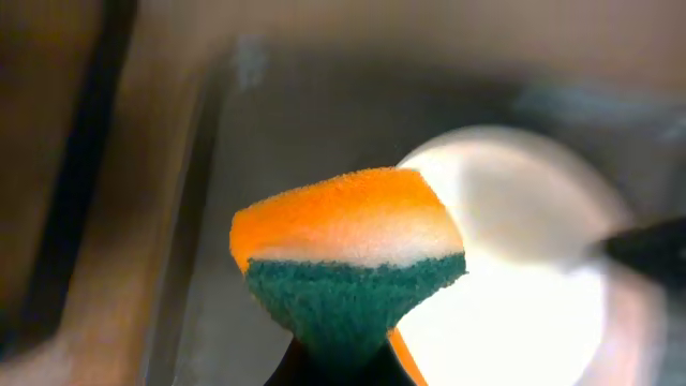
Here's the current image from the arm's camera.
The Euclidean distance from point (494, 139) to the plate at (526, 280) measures 3.8 inches.
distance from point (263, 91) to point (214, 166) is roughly 2.4 inches
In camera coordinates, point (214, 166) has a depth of 8.6 inches.
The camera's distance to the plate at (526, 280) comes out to 8.8 inches.
